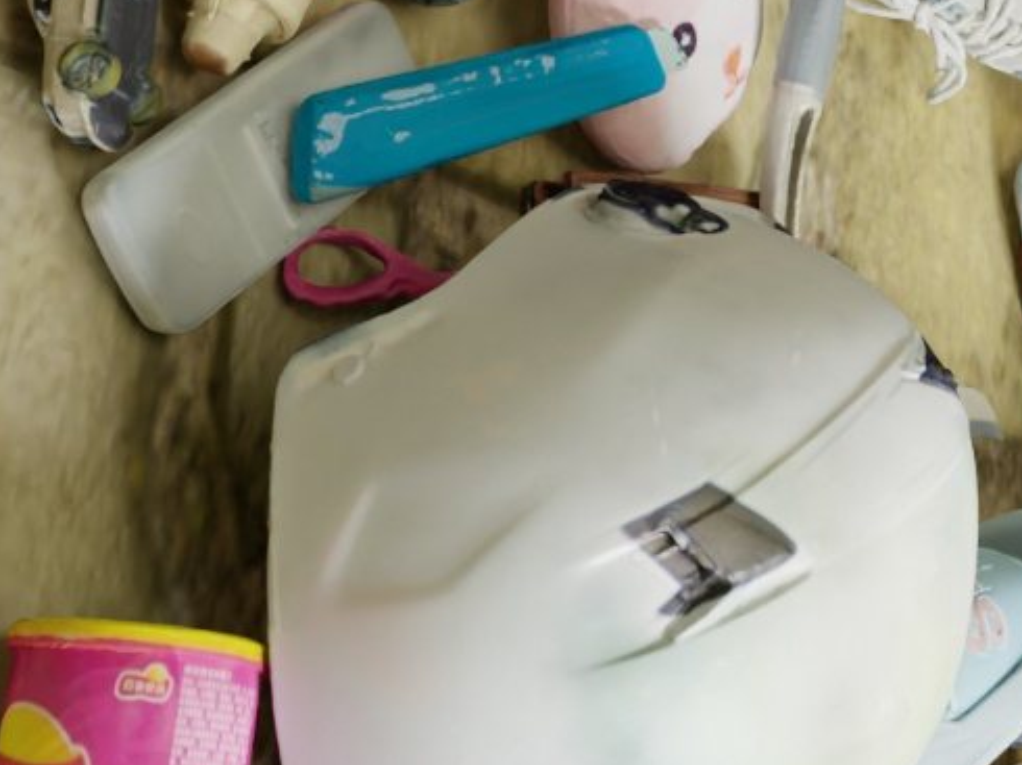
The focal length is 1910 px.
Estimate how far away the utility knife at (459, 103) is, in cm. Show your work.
Edge pixels: (289, 153), (677, 55)
True size across the view ≈ 13.4 cm
Apparent size = √((677 − 289)² + (153 − 55)²) = 400 px
Distance from the camera = focal length × true size ÷ apparent size = 1910 × 13.4 ÷ 400 = 64.0 cm
